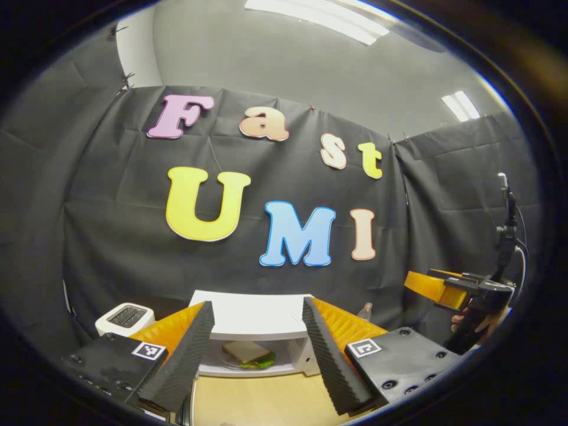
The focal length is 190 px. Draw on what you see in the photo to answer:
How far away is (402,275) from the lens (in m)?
0.981

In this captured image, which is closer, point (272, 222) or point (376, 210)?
point (272, 222)

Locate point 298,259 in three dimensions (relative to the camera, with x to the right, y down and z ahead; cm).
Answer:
(6.9, 23.7, 83.0)

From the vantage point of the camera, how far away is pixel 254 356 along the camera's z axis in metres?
0.424

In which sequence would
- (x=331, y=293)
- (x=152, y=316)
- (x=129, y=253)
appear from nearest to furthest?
1. (x=152, y=316)
2. (x=129, y=253)
3. (x=331, y=293)

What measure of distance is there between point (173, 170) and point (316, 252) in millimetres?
768

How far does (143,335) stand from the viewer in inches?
2.52

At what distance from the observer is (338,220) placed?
0.937 meters

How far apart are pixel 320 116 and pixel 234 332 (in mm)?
1246

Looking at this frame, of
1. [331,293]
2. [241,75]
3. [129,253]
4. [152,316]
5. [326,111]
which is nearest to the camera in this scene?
[152,316]

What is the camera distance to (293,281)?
2.648 feet

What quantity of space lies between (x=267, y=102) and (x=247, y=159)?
1.592 ft

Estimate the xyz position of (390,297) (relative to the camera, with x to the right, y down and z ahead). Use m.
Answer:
(0.694, 0.584, 0.936)

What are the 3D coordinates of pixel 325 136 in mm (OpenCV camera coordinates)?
(251, -499, 999)

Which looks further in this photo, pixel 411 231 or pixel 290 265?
pixel 411 231

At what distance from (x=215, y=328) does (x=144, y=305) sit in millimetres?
477

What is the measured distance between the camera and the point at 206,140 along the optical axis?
2.540 ft

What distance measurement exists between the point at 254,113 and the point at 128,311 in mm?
1155

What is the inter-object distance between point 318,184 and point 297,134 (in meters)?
0.339

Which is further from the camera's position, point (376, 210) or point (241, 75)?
point (241, 75)

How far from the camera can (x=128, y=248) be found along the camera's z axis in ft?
1.774

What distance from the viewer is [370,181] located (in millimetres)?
1076

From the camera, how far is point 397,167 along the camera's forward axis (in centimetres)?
114.3
